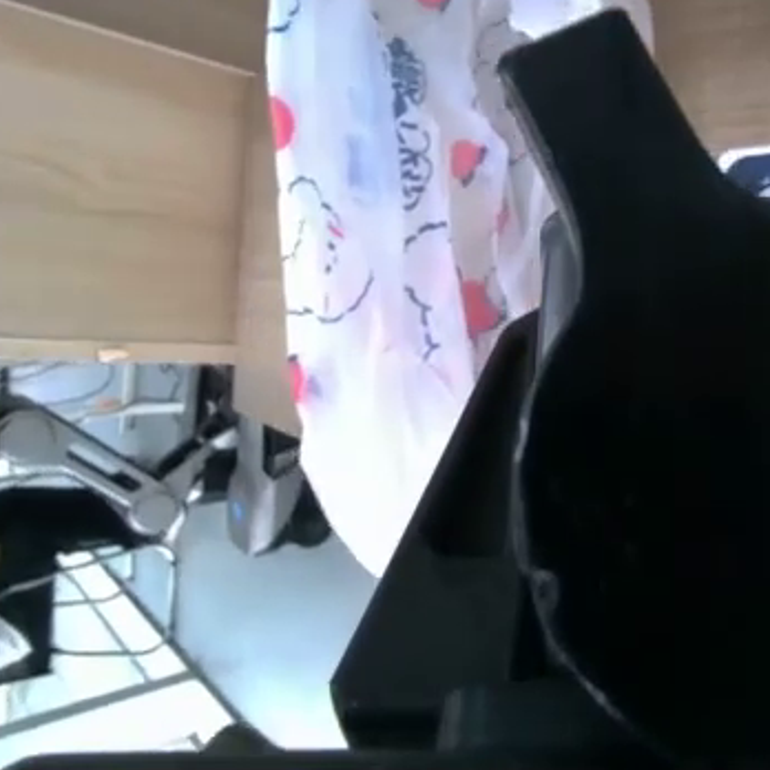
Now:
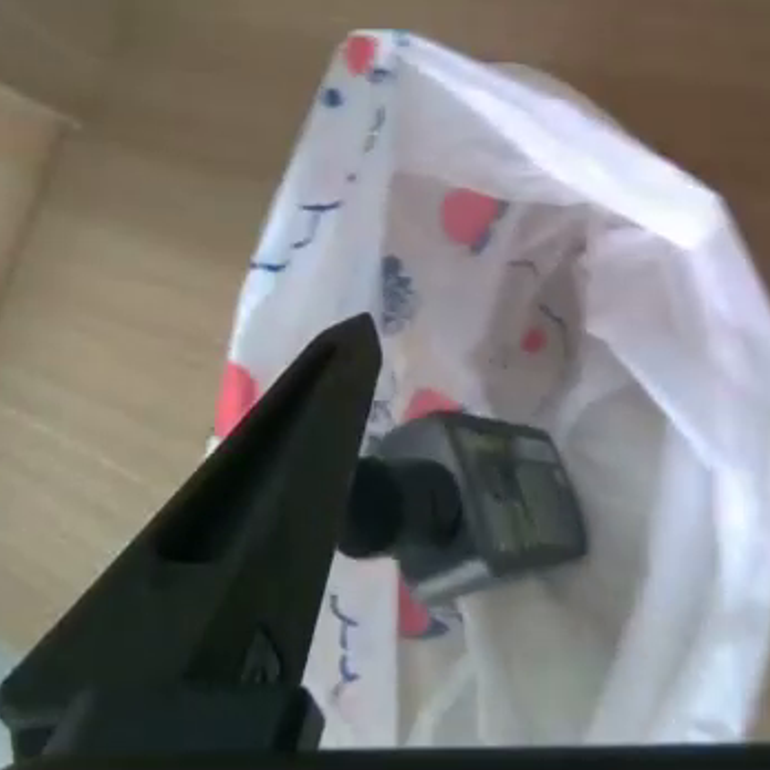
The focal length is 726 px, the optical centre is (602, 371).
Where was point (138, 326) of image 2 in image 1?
hidden
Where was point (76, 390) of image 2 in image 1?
hidden
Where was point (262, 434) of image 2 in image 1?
on the gripper
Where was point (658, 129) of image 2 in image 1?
out of view
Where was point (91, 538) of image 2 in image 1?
hidden
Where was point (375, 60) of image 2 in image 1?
out of view
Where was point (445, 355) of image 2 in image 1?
[451, 101]
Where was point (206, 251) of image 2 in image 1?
hidden
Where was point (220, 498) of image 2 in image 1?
on the gripper
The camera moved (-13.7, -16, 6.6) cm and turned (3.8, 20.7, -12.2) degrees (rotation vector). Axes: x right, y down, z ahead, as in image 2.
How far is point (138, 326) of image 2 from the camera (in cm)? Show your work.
Match in image 1: hidden, so can't triangulate
Depth by eye ≈ 44.2 cm
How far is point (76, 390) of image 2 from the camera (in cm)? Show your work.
Match in image 1: hidden, so can't triangulate
Depth by eye ≈ 45.0 cm
